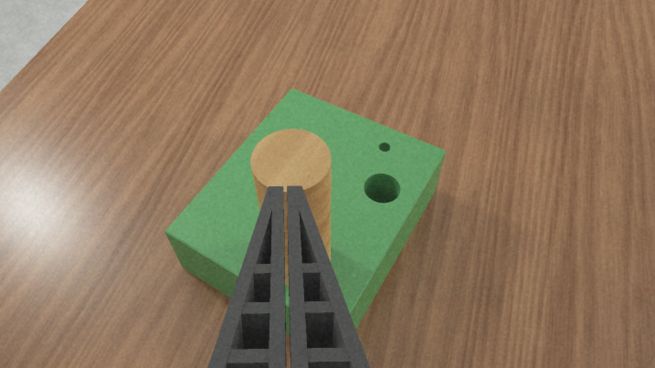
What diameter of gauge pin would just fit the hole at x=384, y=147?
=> approx. 5 mm
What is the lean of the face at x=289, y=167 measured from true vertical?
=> approx. 90°
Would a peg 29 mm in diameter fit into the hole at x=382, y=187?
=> no
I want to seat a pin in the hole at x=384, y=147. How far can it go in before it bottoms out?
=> approx. 4 mm
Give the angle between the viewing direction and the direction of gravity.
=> approx. 36°
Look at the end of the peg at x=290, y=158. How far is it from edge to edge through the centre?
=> approx. 22 mm
